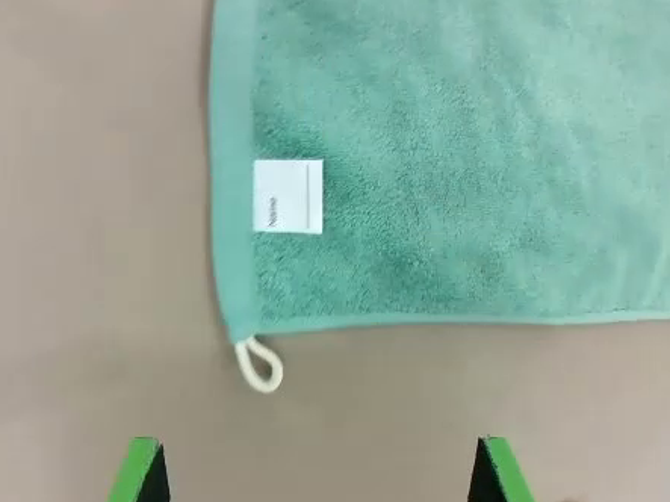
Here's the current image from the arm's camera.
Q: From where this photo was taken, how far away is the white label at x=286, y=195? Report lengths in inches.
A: 9.3 in
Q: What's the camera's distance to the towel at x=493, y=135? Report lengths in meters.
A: 0.252 m
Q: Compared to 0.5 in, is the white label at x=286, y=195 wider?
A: Yep
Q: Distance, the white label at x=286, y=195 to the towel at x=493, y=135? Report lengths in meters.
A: 0.109 m
